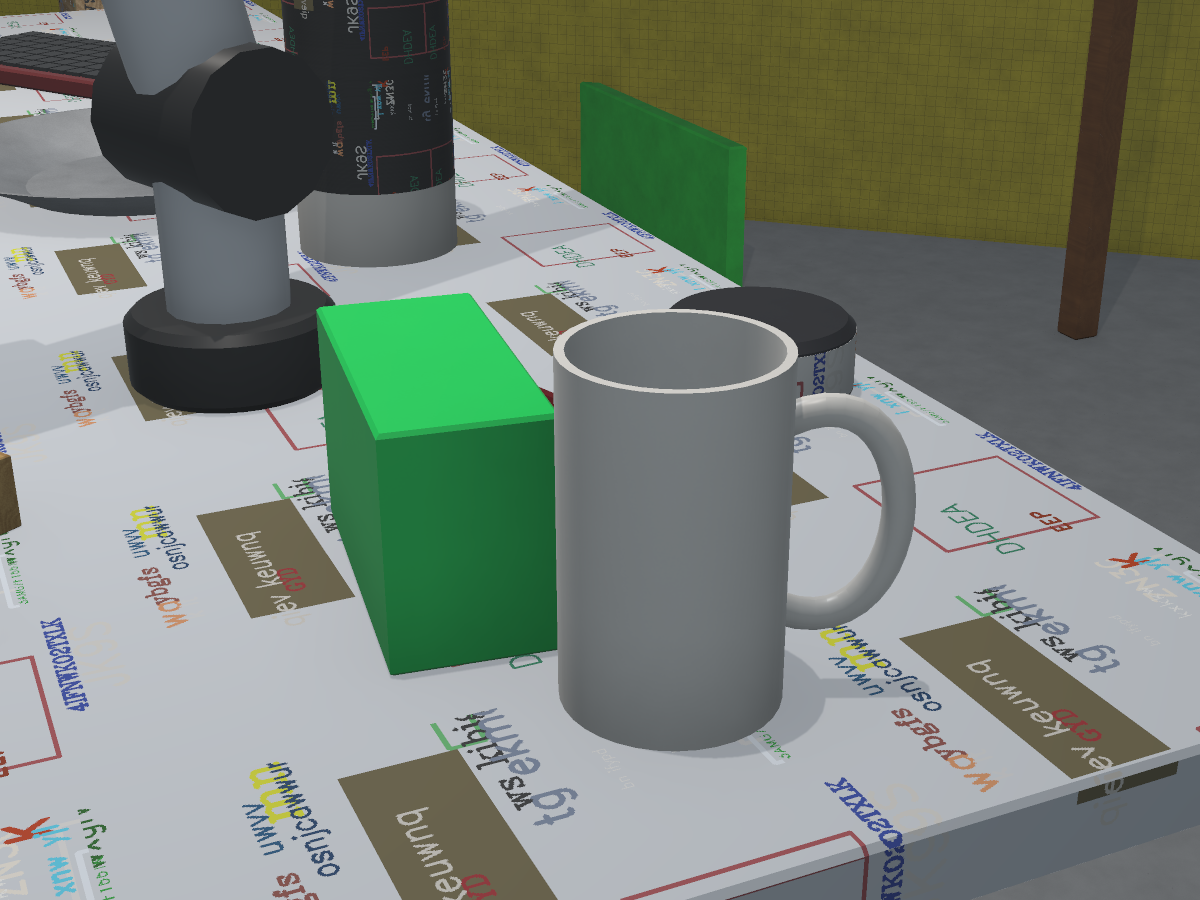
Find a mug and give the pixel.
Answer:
(693, 522)

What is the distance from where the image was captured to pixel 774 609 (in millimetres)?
481

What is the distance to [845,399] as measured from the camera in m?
0.473

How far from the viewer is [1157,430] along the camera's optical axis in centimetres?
246.1

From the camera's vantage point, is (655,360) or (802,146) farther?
(802,146)

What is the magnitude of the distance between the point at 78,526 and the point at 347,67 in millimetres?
340

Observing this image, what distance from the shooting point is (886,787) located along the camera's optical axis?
465 millimetres

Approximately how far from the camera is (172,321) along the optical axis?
28.35 inches

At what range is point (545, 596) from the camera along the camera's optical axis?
1.717 ft

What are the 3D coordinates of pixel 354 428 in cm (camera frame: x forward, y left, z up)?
(53.0, 7.8, 0.7)

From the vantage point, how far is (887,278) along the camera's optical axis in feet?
10.271

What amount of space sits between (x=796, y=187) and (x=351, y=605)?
2.975 meters

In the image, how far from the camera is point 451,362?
541mm

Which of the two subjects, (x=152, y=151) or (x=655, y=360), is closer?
(x=655, y=360)

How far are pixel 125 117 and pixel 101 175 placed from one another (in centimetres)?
40.5

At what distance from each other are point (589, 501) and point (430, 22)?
0.484m

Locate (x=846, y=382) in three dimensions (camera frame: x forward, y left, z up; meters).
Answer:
(0.715, -0.105, 0.029)

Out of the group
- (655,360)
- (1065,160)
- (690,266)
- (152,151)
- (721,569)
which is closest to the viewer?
(721,569)
